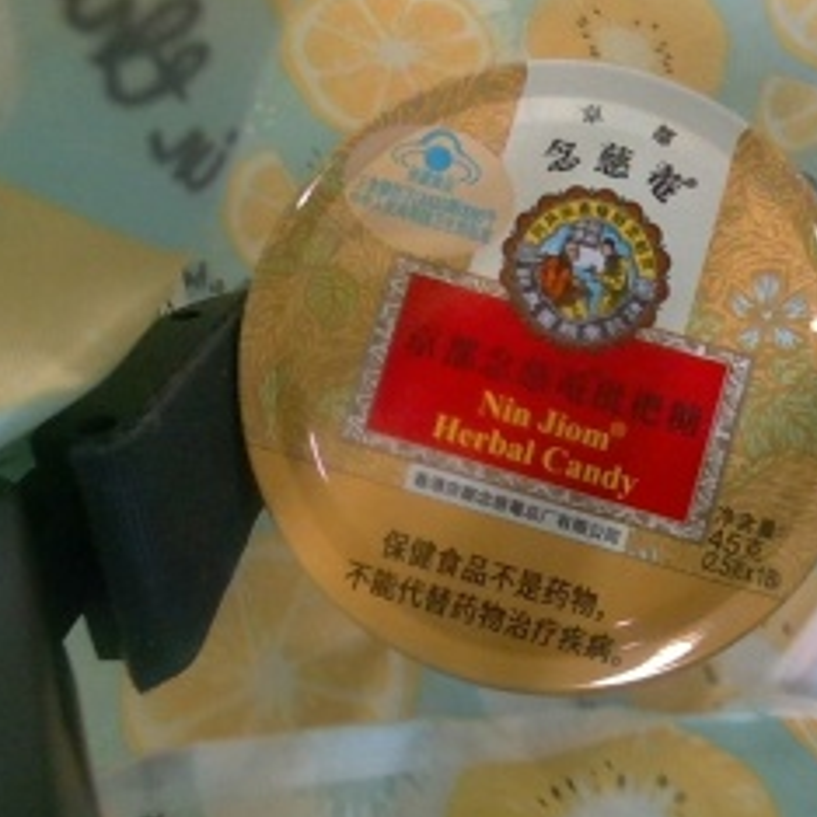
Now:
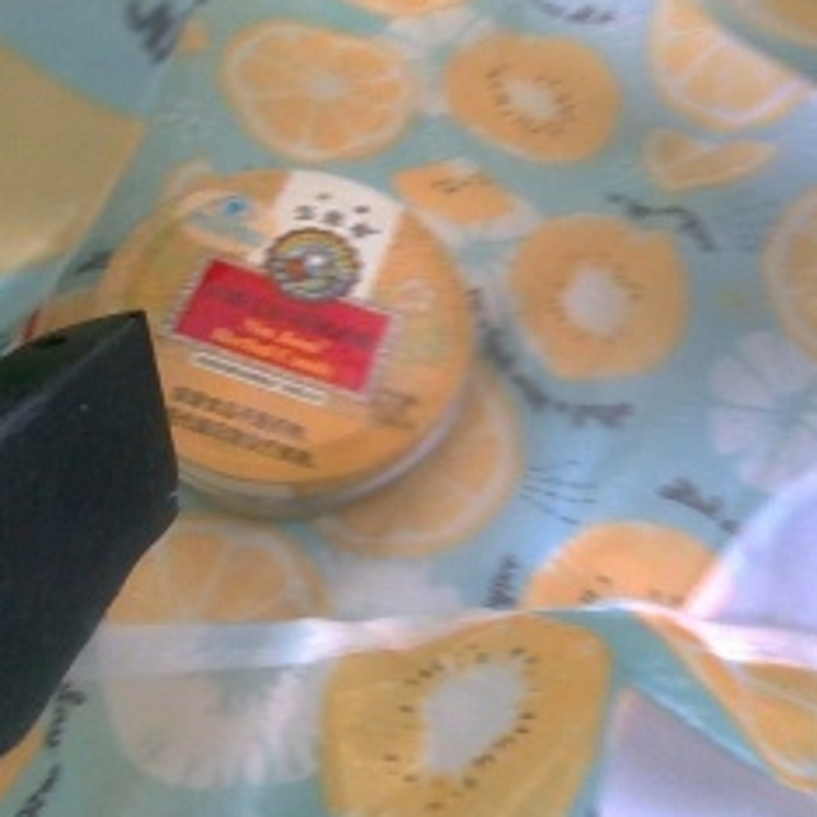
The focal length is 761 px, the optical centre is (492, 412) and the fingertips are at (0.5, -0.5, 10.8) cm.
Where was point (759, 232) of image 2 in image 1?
out of view
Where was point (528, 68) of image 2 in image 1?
[621, 13]
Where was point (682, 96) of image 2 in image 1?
[803, 36]
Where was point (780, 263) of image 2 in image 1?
out of view
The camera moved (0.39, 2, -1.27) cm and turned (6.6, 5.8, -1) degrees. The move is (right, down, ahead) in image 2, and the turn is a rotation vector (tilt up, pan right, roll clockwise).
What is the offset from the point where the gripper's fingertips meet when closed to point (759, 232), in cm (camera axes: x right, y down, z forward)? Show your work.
Match in image 1: out of view, so can't triangulate
Depth ≈ 19.3 cm
Right of the camera = (x − centre x) × depth ÷ focal length = (759 − 492) × 19.3 ÷ 761 = 6.8 cm
Down from the camera = (y − centre y) × depth ÷ focal length = (232 − 412) × 19.3 ÷ 761 = -4.6 cm
Offset = (right, down, depth) − fingertips = (6.8, -4.6, 19.3) − (0.5, -0.5, 10.8) = (6.3, -4.1, 8.5) cm
Between the fingers? no
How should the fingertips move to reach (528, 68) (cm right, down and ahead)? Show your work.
Match in image 1: (621, 13)
Lens distortion: small
With the camera's turn undone = (621, 13) rotated by (-6.6, -5.8, 1) degrees = (544, 124)
Shift in y = 124 − 68 = 56 px
Pixels from centre = 124 − 412 = -288 px
Depth = (focal length × move down − pixels from centre × move ahead) ÷ shift = (761 × 2 − (-288) × (-1.27)) ÷ 56 = (1522 − 365.76) ÷ 56 = 1156.24 ÷ 56 = 20.6 cm
Right of the camera = (x − centre x) × depth ÷ focal length = (528 − 492) × 20.6 ÷ 761 = 1.0 cm
Down from the camera = (y − centre y) × depth ÷ focal length = (68 − 412) × 20.6 ÷ 761 = -9.3 cm
Offset = (right, down, depth) − fingertips = (1.0, -9.3, 20.6) − (0.5, -0.5, 10.8) = (0.5, -8.8, 9.8) cm
Between the fingers? no
